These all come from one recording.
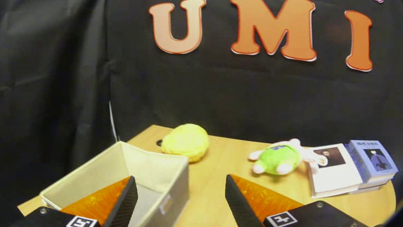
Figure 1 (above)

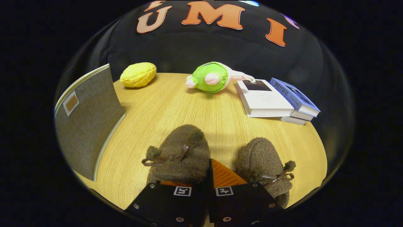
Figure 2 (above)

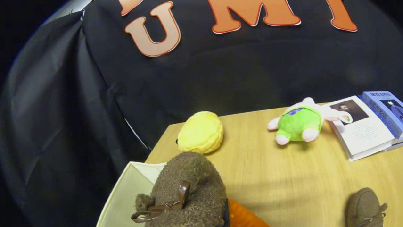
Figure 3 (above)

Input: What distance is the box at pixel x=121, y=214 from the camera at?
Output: about 0.224 m
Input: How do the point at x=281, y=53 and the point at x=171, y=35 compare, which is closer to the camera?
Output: the point at x=281, y=53
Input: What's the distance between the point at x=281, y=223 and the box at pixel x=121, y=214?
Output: about 0.349 m
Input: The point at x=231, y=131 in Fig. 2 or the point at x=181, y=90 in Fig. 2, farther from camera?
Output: the point at x=181, y=90 in Fig. 2
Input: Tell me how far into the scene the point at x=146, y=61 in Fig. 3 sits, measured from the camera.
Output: about 0.720 m
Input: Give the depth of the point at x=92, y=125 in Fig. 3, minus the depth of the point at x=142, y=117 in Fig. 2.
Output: 0.460 m
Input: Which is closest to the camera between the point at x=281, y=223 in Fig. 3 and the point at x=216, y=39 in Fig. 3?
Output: the point at x=281, y=223 in Fig. 3
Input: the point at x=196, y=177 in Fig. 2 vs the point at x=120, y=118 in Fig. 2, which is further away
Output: the point at x=120, y=118 in Fig. 2
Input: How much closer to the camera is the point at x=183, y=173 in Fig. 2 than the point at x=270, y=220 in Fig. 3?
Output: 0.142 m
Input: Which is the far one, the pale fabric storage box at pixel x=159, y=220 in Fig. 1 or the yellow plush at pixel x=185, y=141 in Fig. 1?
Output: the yellow plush
